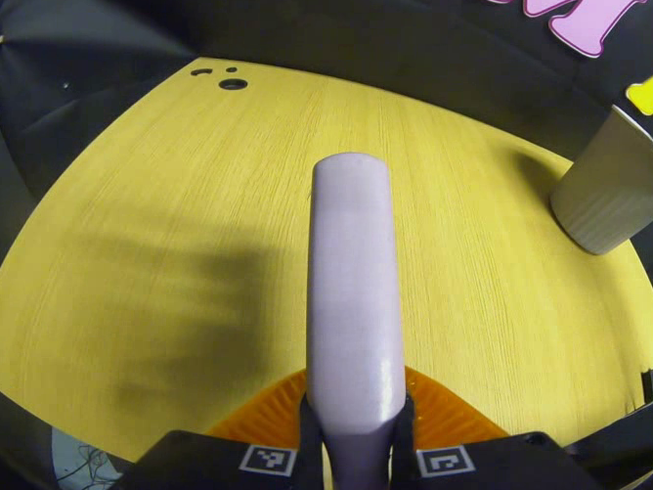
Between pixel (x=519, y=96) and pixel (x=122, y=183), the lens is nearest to pixel (x=122, y=183).
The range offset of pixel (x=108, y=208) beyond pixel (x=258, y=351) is 42 millimetres.
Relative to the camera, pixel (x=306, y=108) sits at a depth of 517 millimetres.
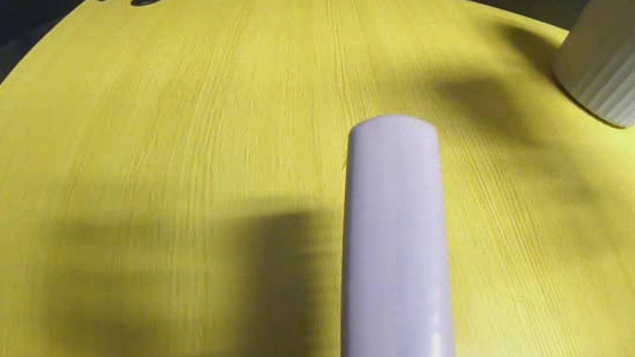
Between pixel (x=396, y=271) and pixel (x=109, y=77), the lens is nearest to pixel (x=396, y=271).
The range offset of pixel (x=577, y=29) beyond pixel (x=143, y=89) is 74 millimetres.
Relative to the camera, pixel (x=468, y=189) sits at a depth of 316 millimetres.
